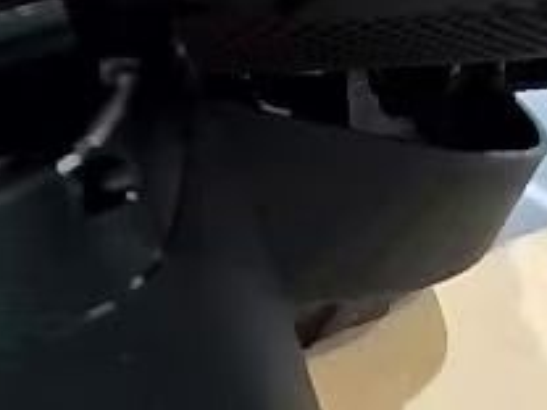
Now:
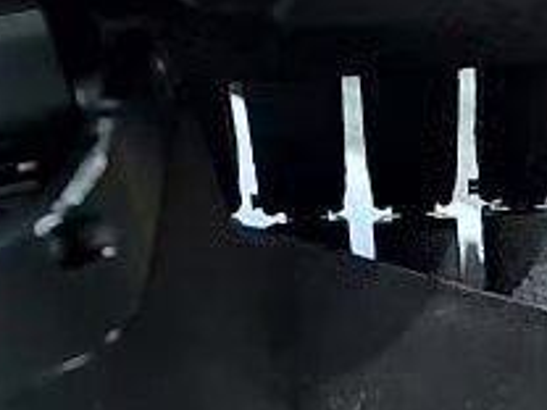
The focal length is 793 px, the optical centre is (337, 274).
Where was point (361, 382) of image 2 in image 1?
moved
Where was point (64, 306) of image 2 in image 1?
on the gripper
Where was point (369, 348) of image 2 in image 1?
moved
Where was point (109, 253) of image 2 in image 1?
on the gripper
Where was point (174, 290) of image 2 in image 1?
on the gripper
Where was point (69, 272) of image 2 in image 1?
on the gripper
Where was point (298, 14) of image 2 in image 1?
on the gripper
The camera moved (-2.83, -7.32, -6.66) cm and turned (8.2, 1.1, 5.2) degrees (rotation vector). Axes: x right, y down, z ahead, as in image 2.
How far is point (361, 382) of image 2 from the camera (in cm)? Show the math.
In image 1: it moved, so can't triangulate
Depth by eye: about 8.5 cm
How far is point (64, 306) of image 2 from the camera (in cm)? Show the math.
In image 1: it moves with the camera, so can't triangulate
Depth by eye: about 6.1 cm
